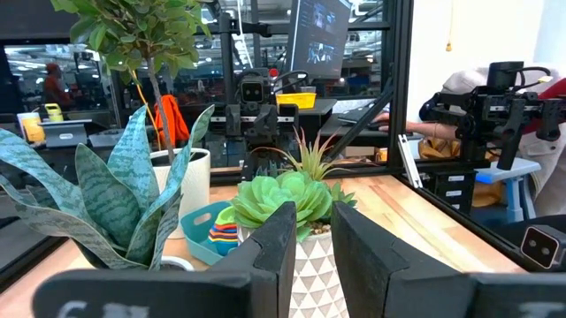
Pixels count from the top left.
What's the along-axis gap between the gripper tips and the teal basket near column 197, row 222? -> 31.5 cm.
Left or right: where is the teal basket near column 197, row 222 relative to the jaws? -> Left.
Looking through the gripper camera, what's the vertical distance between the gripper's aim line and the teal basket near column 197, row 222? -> 20.0 cm down.
